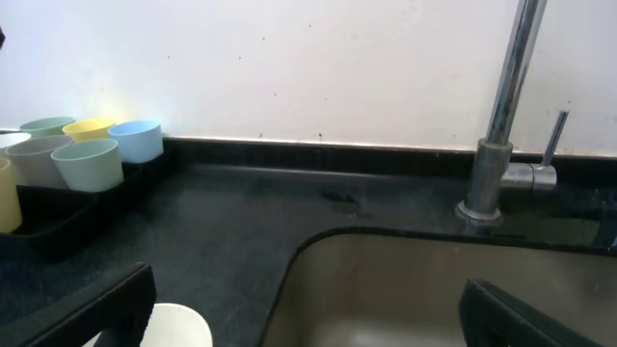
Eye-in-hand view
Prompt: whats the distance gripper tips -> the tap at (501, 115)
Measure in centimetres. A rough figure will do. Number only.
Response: 35

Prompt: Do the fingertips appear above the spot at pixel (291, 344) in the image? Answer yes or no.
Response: Yes

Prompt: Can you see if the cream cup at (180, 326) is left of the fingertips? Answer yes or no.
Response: Yes

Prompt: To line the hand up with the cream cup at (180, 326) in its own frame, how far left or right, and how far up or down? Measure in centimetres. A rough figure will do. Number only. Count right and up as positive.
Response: (-8, -9)

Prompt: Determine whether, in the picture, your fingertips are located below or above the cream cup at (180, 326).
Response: Above

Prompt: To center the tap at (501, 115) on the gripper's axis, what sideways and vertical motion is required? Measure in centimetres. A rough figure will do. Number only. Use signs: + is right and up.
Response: (21, -3)

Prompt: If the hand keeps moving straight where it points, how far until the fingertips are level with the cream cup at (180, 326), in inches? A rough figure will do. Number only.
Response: 2

